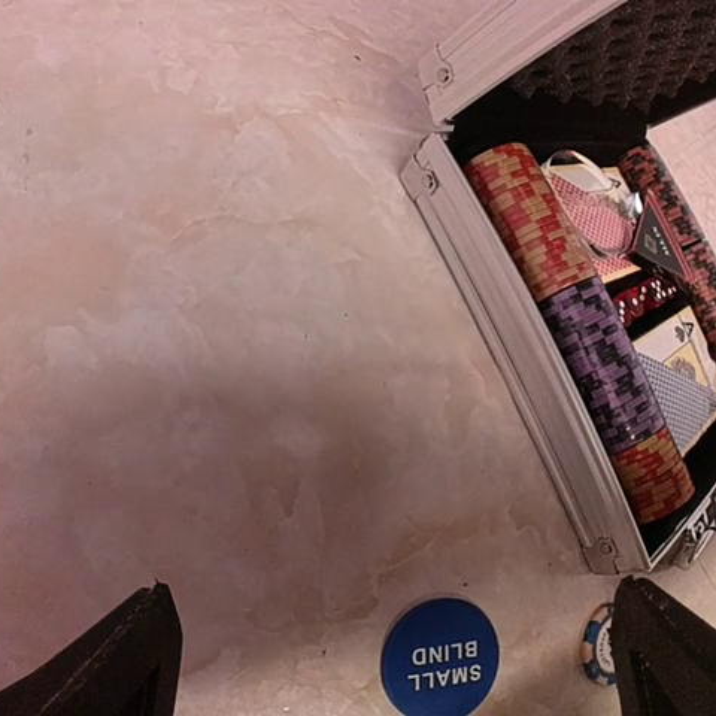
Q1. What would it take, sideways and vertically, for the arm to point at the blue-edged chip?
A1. 9.3 centimetres right and 11.6 centimetres down

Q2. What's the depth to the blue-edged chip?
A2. 19.9 centimetres

